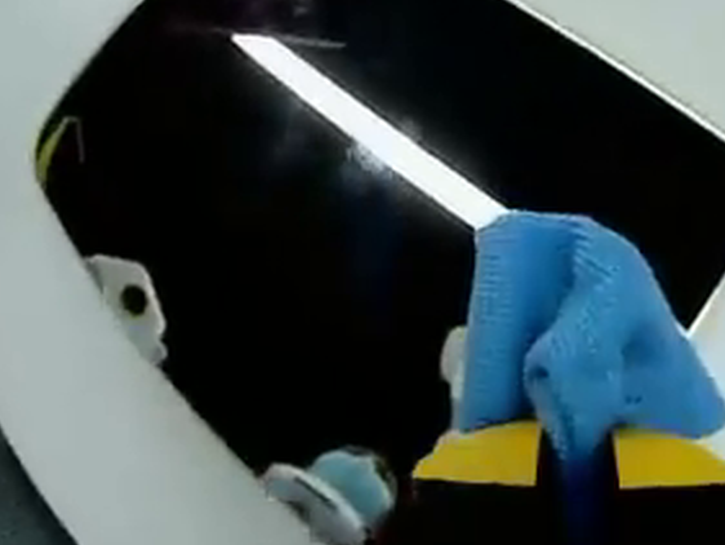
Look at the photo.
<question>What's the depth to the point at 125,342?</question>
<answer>Looks like 17.5 cm.</answer>
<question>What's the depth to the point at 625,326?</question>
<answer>Looks like 9.6 cm.</answer>
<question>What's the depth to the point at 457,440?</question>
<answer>Looks like 10.1 cm.</answer>
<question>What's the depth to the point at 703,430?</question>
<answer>Looks like 10.1 cm.</answer>
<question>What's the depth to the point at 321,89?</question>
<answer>Looks like 16.2 cm.</answer>
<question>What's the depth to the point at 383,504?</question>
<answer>Looks like 13.8 cm.</answer>
